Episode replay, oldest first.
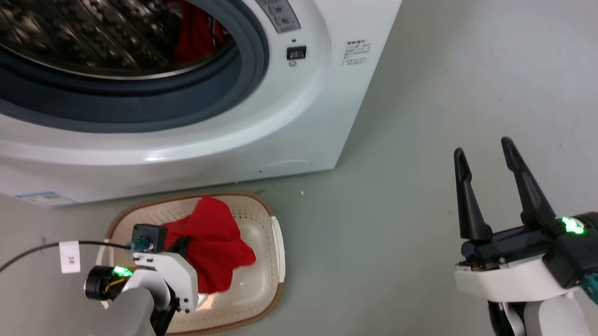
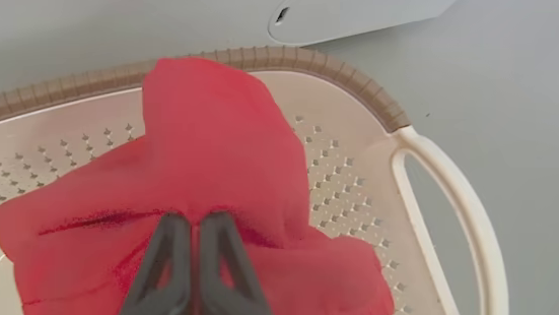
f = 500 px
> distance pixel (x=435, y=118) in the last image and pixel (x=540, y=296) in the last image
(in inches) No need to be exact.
Just about 6in.
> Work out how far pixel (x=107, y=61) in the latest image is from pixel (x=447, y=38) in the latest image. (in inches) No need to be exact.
Best guess: 12in.
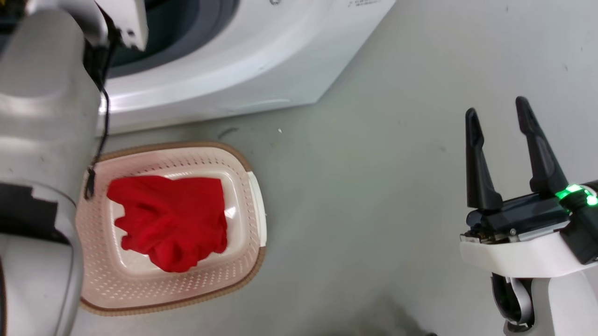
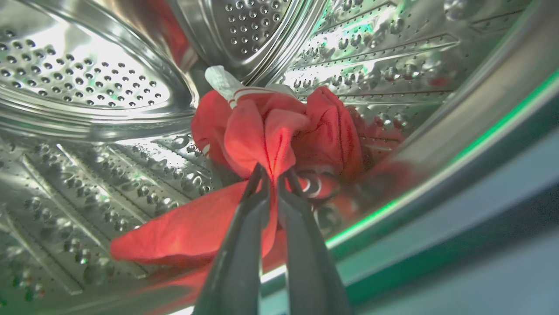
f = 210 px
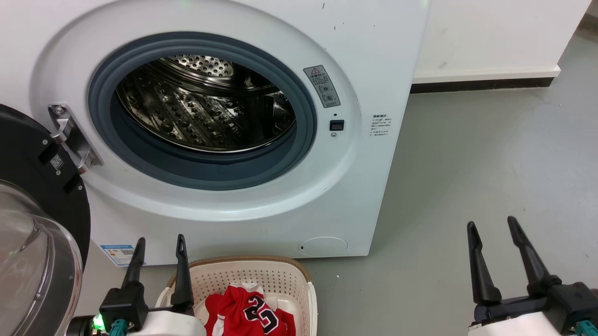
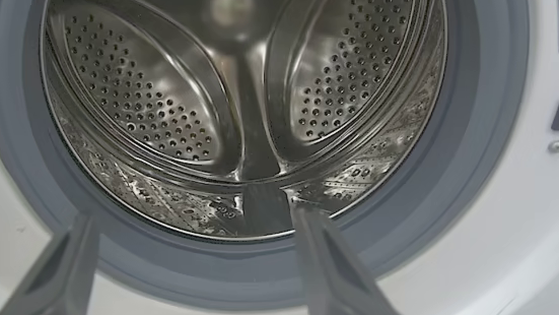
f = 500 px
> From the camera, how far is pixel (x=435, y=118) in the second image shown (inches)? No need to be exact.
Approximately 18in.
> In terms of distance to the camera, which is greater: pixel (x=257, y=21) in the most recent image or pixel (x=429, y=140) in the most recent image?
Pixel (x=257, y=21) in the most recent image is further.
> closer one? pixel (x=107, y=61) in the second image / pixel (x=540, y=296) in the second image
pixel (x=107, y=61) in the second image
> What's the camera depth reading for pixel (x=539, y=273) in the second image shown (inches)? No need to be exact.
17in.
